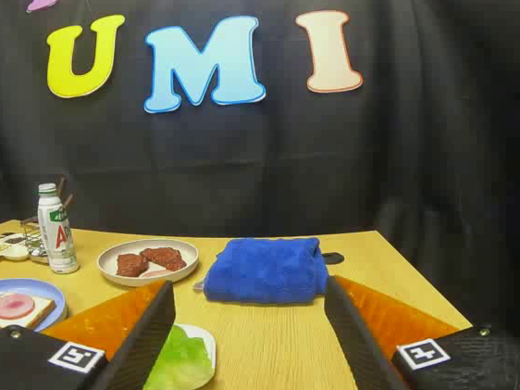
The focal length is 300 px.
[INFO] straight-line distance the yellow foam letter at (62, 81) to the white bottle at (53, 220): 0.61 m.
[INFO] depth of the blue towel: 0.41 m.
